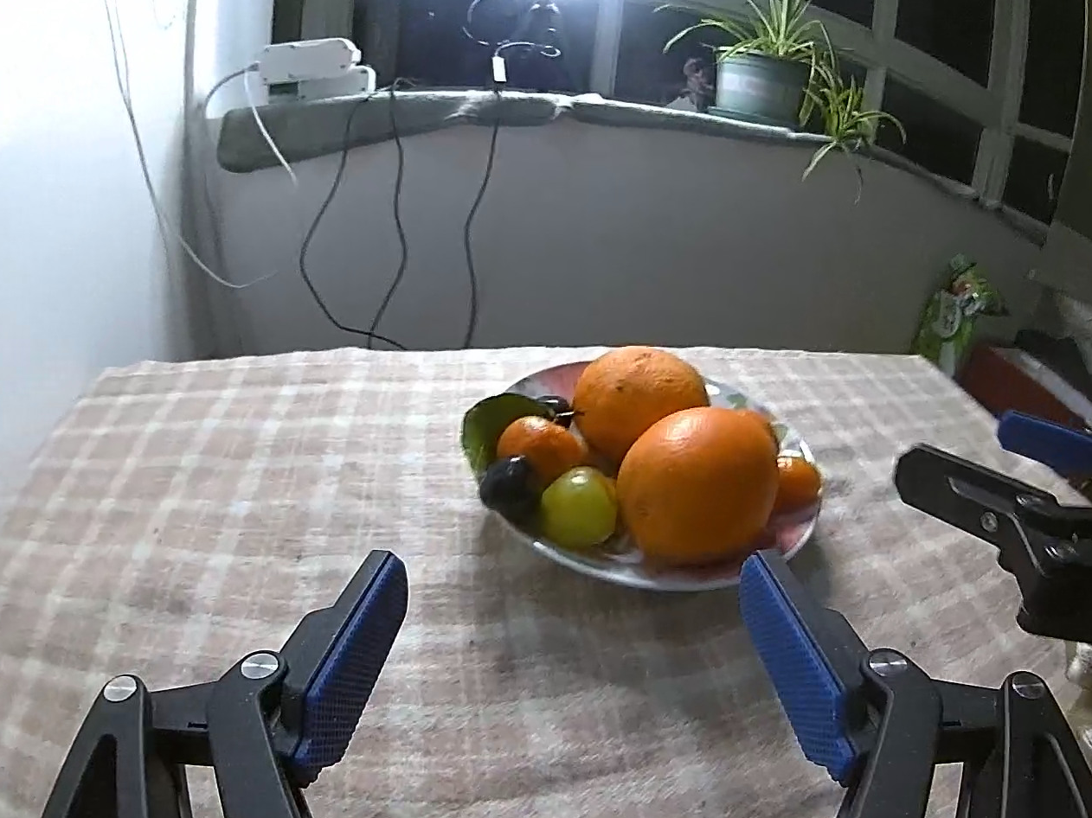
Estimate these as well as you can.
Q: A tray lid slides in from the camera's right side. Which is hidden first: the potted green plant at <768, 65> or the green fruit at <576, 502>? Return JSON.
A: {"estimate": "the potted green plant"}
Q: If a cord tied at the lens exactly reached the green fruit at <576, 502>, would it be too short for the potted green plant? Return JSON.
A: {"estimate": "yes"}
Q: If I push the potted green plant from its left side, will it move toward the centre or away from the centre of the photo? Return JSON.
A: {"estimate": "away from the centre"}
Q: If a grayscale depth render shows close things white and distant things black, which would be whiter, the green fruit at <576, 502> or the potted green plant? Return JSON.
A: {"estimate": "the green fruit"}
